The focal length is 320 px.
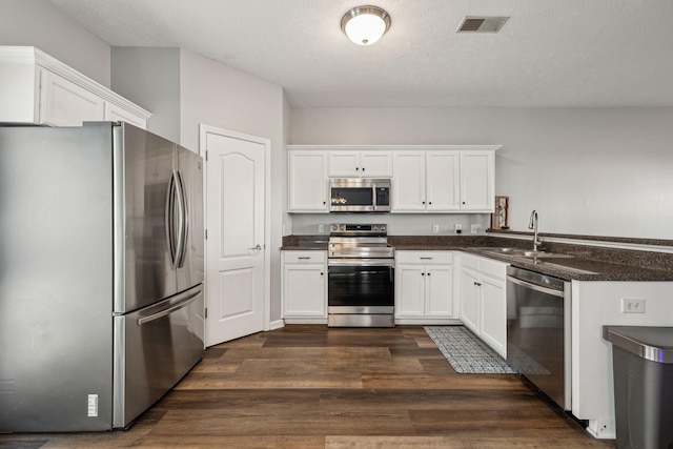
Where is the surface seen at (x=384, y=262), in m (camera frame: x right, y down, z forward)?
(0.56, 0.44, 3.75)

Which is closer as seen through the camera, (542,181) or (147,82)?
(147,82)

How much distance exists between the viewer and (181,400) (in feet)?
7.35

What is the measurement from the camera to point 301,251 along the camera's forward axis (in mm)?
3846

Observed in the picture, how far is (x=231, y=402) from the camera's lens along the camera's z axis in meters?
2.21

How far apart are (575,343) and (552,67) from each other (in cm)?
290

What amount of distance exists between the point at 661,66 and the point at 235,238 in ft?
15.9

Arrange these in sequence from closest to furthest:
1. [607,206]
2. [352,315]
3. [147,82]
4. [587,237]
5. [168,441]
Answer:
[168,441]
[587,237]
[147,82]
[352,315]
[607,206]

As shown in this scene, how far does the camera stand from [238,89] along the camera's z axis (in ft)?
11.5

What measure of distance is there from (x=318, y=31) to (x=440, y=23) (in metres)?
1.00

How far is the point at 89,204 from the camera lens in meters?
1.88

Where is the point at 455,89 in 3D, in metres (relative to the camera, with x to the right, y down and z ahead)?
(1.46, -1.64, 3.95)

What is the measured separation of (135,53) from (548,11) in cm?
359

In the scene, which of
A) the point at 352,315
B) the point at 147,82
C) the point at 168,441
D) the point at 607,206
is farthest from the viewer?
the point at 607,206

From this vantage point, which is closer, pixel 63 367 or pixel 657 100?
pixel 63 367

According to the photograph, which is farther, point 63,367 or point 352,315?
point 352,315

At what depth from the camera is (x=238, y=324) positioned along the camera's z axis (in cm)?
342

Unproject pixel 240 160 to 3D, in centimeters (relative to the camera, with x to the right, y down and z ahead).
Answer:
(-103, -69, 346)

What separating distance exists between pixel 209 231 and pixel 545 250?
3.28m

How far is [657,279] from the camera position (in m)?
1.80

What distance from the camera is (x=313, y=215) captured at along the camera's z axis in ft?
14.7

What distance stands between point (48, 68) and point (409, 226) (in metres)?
3.88

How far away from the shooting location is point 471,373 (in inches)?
103
